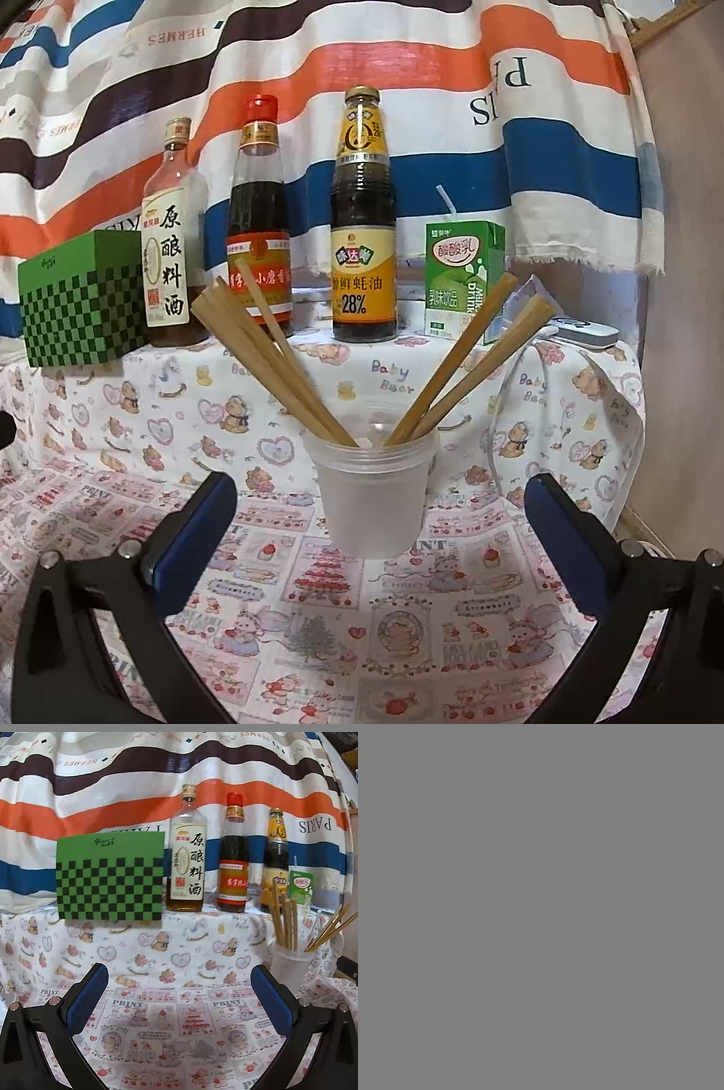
Could you work out the distance between pixel <660, 507> and the printed tablecloth near <328, 613>? 30.1 centimetres.
How do pixel <322, 326> and the printed tablecloth near <328, 613> compare, which is closer to the camera? The printed tablecloth near <328, 613>.
Any idea how far the frosted plastic cup near <376, 502> is from the green milk carton near <462, 279>? 19.6 centimetres.
For this image, determine the depth of the green milk carton near <462, 279>. 28.2 centimetres.
between the frosted plastic cup near <376, 502> and pixel <160, 192> which is further from camera Pixel <160, 192>.
Camera-to-pixel <660, 507> range? 20.1 centimetres.
Which is the closer of the two, pixel <472, 661> or pixel <220, 264>? Pixel <472, 661>.
